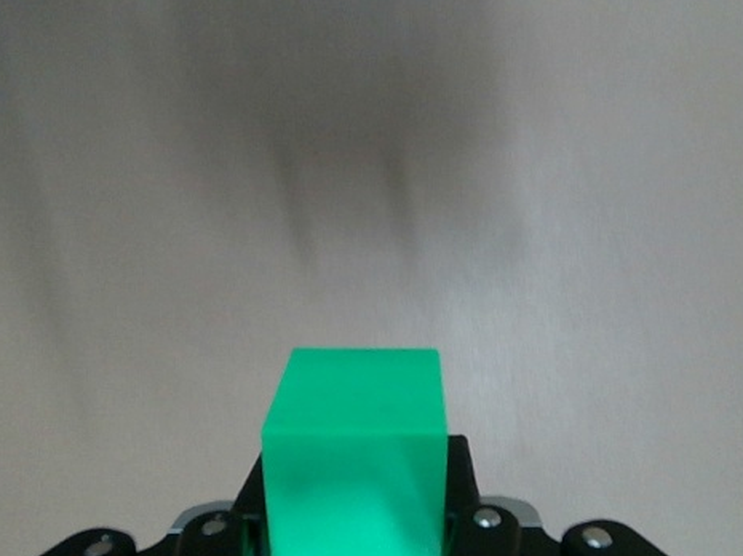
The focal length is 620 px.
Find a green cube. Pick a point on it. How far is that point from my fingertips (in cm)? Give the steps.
Where the fingertips would meet: pixel (365, 468), depth ≈ 16.4 cm
Green cube: pixel (355, 436), depth ≈ 11.2 cm
Forward = object depth − fingertip depth = 11.2 − 16.4 = -5.2 cm
Right of the fingertips ≈ 0.2 cm
Down from the fingertips ≈ -2.5 cm
Total distance = √(forward² + right² + down²) = √((-5.2)² + 0.2² + (-2.5)²) = 5.8 cm
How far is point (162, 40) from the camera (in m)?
0.253
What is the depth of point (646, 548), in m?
0.105
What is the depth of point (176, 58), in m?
0.254
